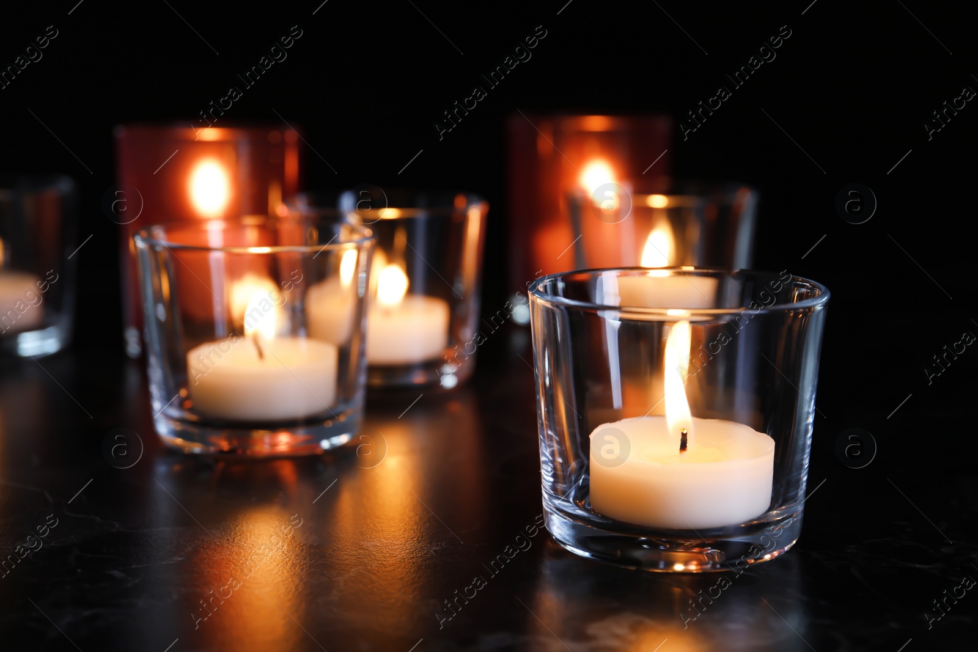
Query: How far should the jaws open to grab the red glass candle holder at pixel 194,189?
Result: About 2.5 inches.
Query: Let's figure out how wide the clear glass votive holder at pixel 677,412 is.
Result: About 2.5 inches.
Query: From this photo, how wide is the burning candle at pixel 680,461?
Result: About 1.5 inches.
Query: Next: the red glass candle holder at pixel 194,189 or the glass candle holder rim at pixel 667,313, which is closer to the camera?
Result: The glass candle holder rim.
